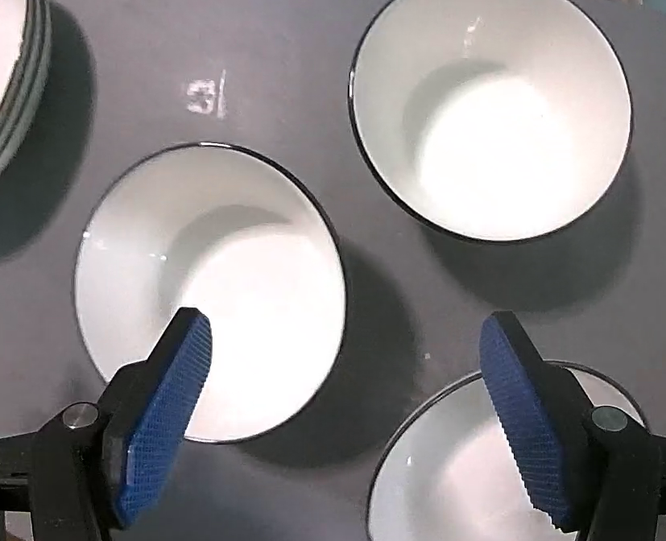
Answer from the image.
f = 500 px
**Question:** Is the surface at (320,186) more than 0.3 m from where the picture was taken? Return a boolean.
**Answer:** False

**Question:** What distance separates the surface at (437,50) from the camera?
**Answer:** 0.206 m

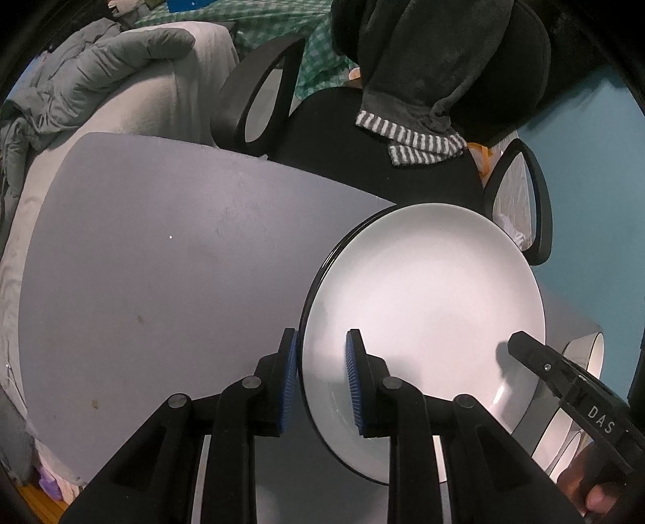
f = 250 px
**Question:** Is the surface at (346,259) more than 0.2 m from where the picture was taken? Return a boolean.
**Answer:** False

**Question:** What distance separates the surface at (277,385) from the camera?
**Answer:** 0.081 m

